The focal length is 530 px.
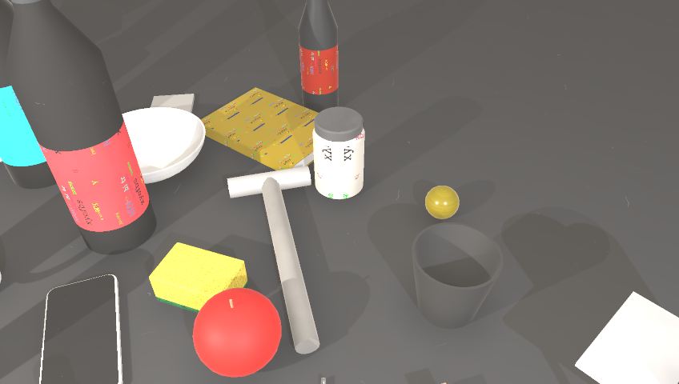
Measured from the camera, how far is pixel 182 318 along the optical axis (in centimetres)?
56.4

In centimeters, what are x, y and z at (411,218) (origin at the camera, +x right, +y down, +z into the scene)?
(9.2, 3.5, 67.8)

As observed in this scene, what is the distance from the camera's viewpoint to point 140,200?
2.038ft

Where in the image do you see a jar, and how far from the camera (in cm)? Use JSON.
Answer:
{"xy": [339, 152], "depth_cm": 64.8}

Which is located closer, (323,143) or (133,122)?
(323,143)

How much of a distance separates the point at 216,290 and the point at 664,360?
1.348 ft

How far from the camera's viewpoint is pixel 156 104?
2.893 ft

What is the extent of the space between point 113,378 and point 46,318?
0.380ft

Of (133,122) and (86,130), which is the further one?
(133,122)

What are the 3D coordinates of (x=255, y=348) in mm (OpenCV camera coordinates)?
(-75, 141, 472)

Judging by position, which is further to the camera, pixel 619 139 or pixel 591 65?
pixel 591 65

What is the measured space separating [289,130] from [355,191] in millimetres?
165

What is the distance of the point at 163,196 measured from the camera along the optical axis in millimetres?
715

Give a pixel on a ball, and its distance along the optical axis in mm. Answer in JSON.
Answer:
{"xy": [442, 202], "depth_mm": 649}

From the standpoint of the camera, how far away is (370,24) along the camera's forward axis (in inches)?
44.76

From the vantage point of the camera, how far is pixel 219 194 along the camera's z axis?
0.718 metres

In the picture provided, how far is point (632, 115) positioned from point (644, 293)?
1.272 feet

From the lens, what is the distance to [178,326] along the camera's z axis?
0.557m

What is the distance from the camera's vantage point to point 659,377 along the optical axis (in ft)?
1.388
